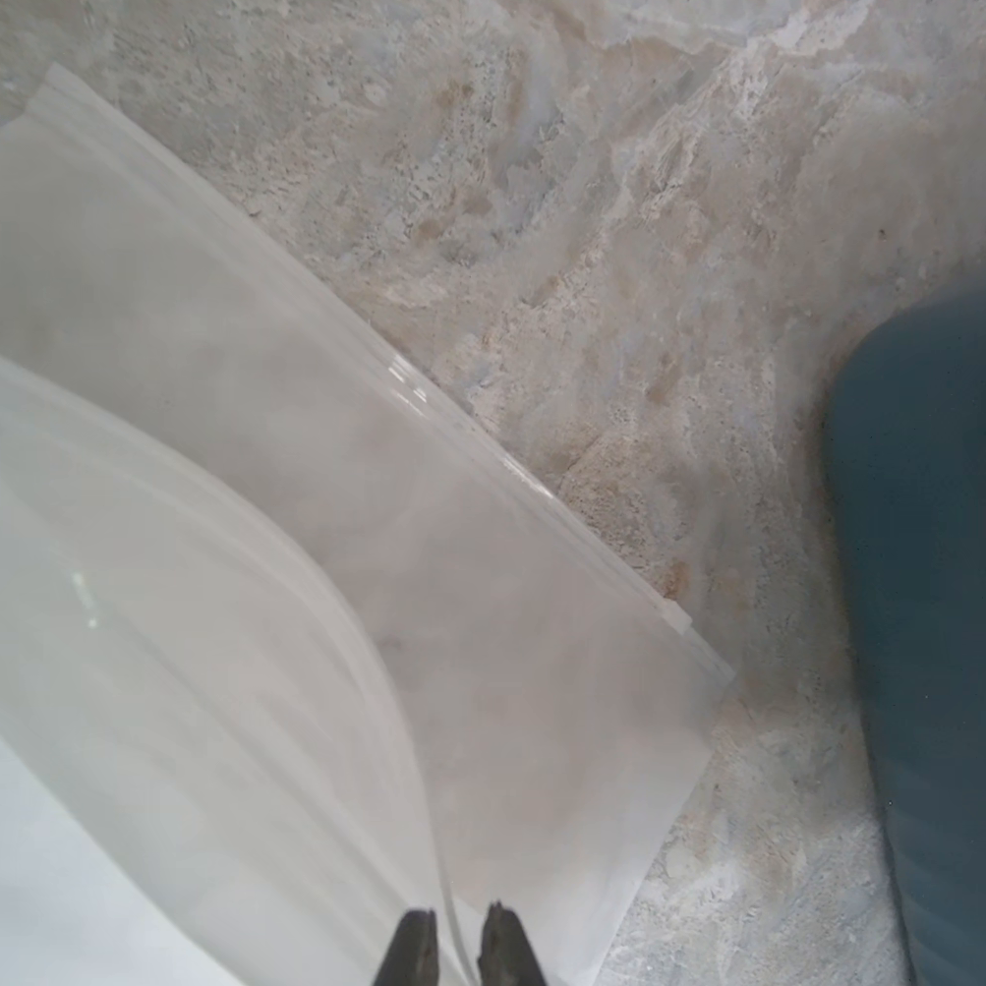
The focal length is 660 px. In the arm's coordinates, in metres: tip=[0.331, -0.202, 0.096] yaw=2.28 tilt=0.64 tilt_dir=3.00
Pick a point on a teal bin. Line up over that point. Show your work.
Teal bin: at (946, 429)
Going straight down, the gripper lands at: (310, 755)
Error right in the image ≈ 0.173 m
Error up in the image ≈ 0.078 m
Image right, in the arm's axes = (cos(yaw), sin(yaw)) = (cos(2.28), sin(2.28)) = (-0.651, 0.759)
Image up, in the arm's axes = (-sin(yaw), cos(yaw)) = (-0.759, -0.651)
Move = error right * image right + error up * image up = 0.173 * (-0.651, 0.759) + 0.078 * (-0.759, -0.651) = (-0.172, 0.081) m
Target = tip + move = (0.331, -0.202) + (-0.172, 0.081) = (0.159, -0.121) m
Distance to move = sqrt((-0.172)^2 + 0.081^2) = 0.190 m
Lined up already (within 0.02 m)? 0.190 >= 0.02, so no
